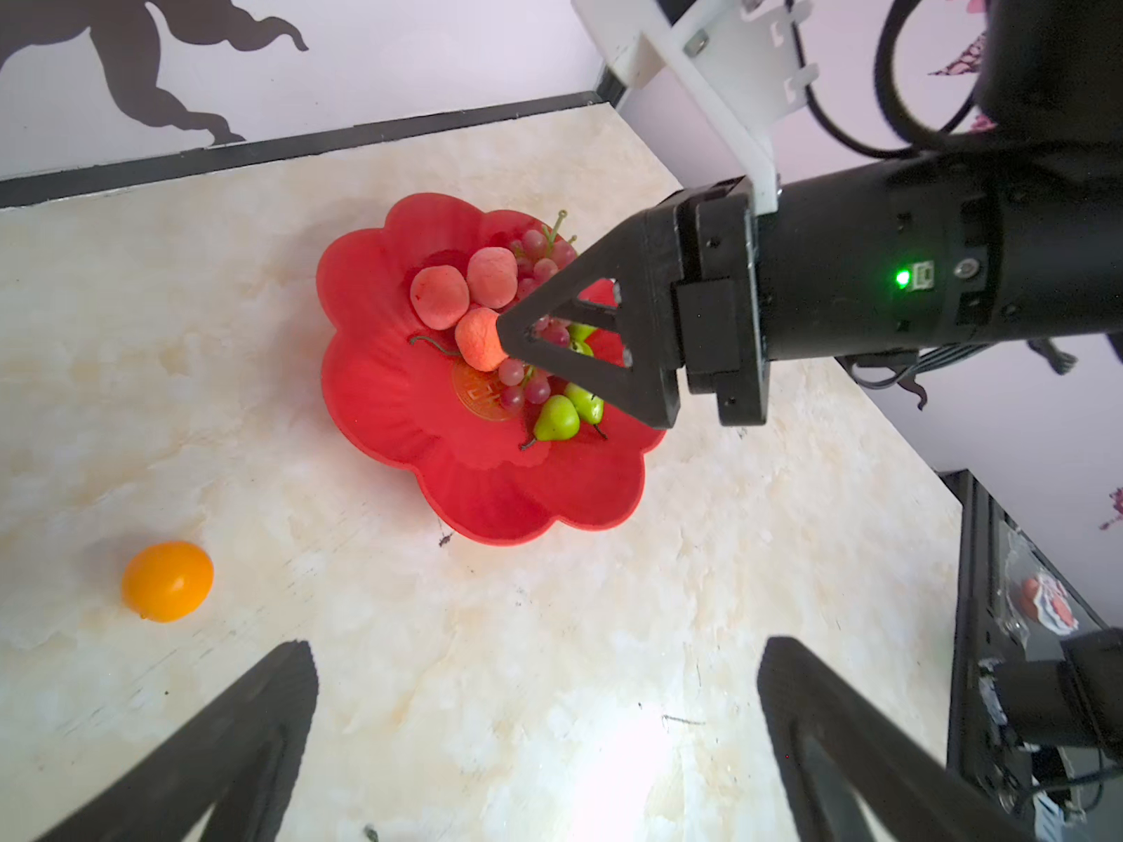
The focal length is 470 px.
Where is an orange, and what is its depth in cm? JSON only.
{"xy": [168, 574], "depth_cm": 20.2}
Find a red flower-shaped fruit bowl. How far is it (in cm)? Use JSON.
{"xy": [411, 405], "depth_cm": 32.1}
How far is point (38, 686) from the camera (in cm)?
19.1
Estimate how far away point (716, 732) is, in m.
0.32
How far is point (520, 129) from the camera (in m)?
0.54
